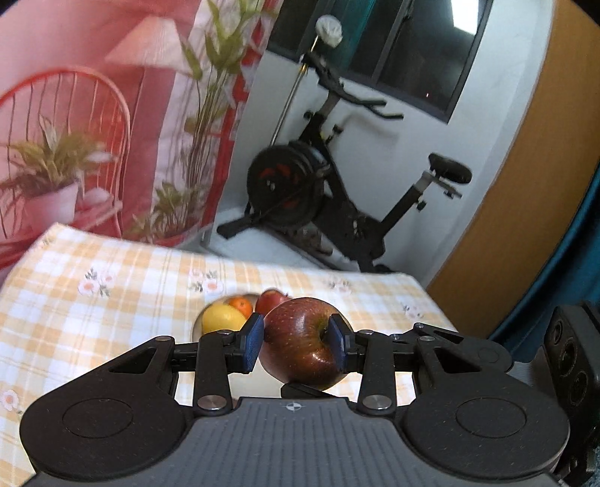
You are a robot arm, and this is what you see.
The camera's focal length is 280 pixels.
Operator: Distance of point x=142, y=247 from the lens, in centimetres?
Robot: 48.1 centimetres
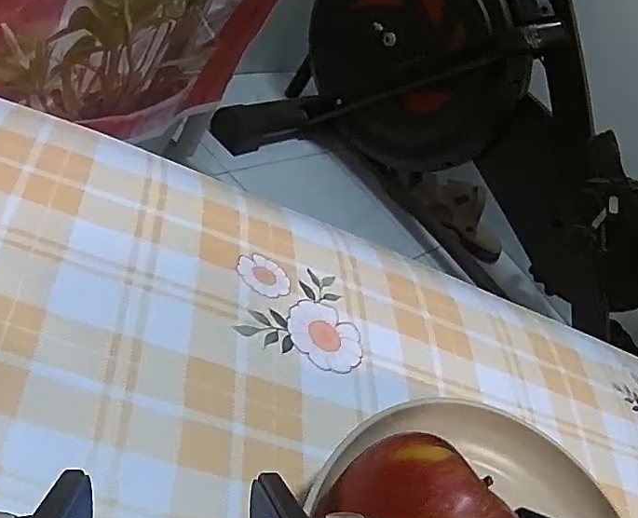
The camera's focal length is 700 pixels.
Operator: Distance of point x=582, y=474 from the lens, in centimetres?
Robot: 29.7 centimetres
